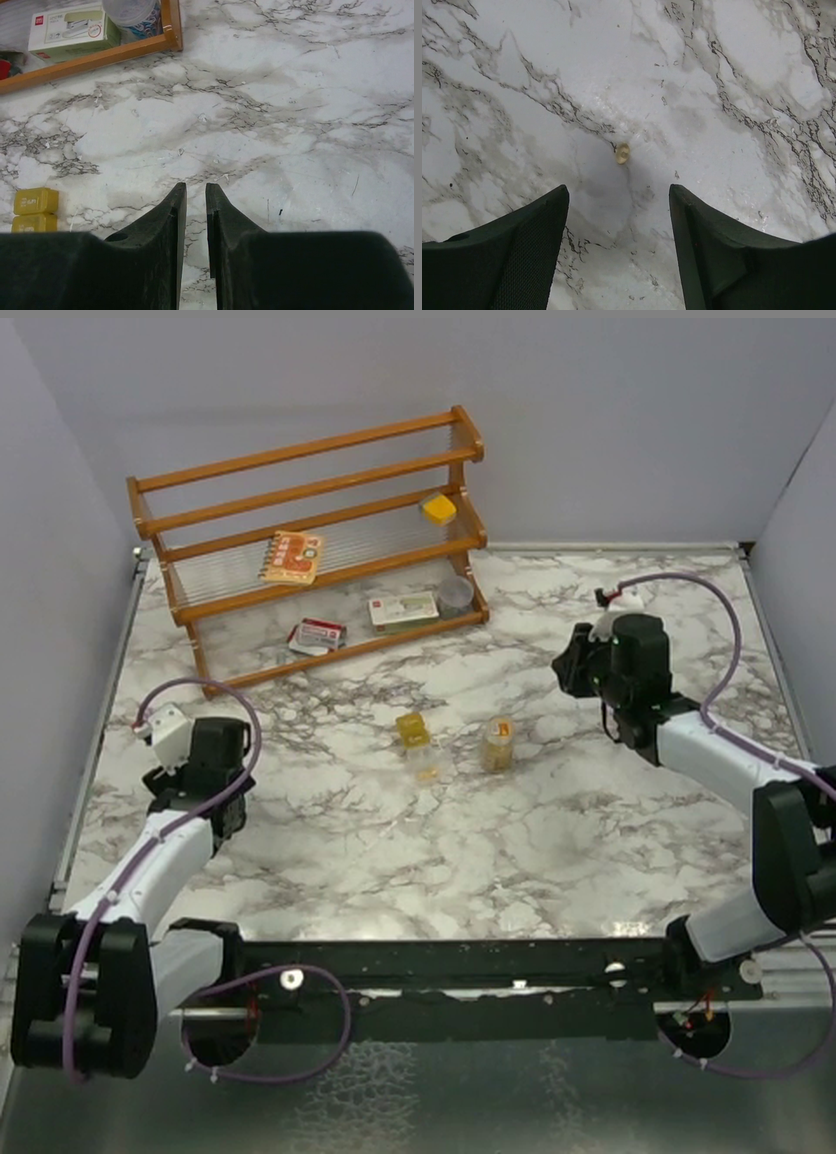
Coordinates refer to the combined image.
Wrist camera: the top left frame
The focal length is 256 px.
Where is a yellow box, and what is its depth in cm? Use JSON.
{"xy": [35, 201], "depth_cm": 28.2}
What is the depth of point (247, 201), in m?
0.254
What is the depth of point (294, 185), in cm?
24.7
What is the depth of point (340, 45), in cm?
26.8
